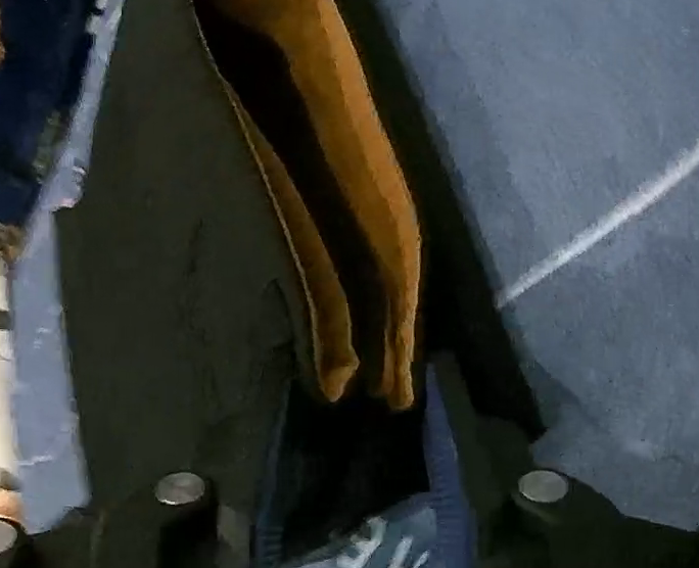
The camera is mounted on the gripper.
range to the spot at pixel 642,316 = 11.0 centimeters
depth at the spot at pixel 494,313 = 14.0 centimeters
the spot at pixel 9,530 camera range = 7.2 centimeters
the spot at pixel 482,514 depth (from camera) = 7.9 centimeters
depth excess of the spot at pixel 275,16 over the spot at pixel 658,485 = 7.3 centimeters
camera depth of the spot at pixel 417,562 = 14.8 centimeters
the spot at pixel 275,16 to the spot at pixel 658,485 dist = 16.2 centimeters
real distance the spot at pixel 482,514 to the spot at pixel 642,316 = 5.4 centimeters
